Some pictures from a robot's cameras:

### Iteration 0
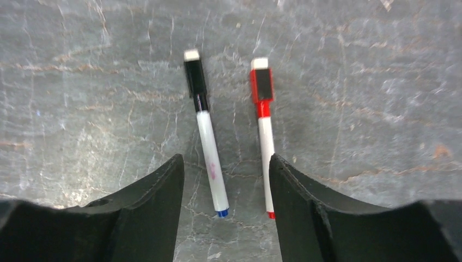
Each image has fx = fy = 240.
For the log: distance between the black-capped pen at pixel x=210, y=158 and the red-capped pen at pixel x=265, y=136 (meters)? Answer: 0.042 m.

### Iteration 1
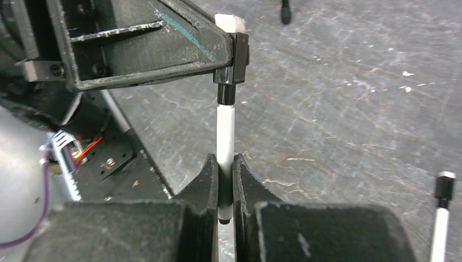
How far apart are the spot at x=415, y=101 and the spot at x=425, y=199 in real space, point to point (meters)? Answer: 0.124 m.
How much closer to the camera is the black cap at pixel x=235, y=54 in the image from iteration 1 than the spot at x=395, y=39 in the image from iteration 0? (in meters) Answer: 0.099 m.
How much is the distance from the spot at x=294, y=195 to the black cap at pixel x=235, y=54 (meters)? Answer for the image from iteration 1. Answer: 0.230 m.
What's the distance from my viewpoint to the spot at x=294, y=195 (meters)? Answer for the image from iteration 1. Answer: 0.289 m.
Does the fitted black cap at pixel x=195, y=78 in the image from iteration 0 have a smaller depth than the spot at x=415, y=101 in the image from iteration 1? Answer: Yes.
